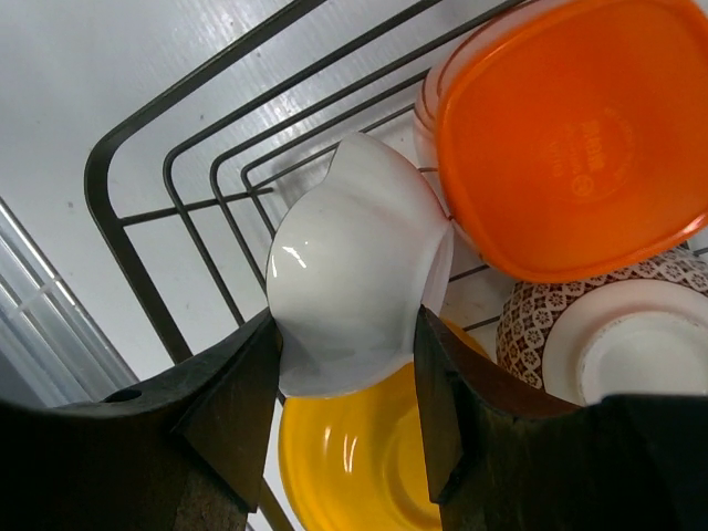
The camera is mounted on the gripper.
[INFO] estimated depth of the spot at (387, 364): 14 cm
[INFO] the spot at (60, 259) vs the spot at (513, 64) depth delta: 18 cm
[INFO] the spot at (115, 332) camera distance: 32 cm
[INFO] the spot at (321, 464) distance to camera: 19 cm
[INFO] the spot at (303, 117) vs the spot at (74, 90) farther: The spot at (74, 90)
